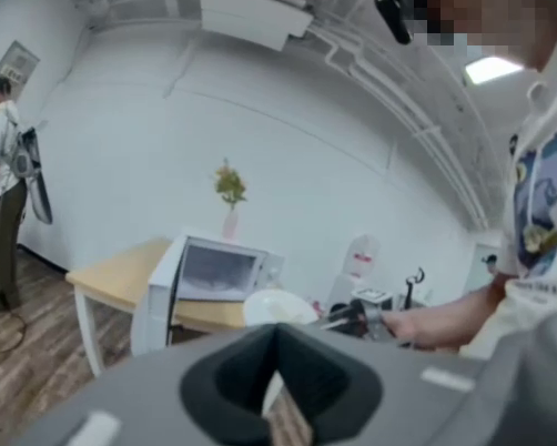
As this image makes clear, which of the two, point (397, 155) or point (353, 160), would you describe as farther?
point (397, 155)

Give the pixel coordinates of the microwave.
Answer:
(213, 270)

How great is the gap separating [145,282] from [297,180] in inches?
57.17

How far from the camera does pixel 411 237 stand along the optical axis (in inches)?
87.93

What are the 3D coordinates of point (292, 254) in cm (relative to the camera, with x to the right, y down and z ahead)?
(13.9, 31.3, 163.5)

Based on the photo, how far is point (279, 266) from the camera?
27.68 inches

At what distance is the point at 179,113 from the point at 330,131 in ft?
5.038

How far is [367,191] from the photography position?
1890mm

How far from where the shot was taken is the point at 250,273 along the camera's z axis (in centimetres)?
68.9

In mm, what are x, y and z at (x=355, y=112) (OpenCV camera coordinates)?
(960, -1398, 1833)

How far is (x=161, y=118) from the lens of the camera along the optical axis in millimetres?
1249

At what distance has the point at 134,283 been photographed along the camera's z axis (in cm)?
50.0

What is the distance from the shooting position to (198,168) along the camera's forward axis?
1363 mm

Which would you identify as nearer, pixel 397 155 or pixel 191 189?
pixel 191 189

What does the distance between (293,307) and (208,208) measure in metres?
1.301

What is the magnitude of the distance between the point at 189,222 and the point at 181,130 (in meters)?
0.851

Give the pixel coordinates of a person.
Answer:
(7, 166)

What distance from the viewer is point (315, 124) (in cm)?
167.0

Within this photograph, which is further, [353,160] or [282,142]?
[353,160]
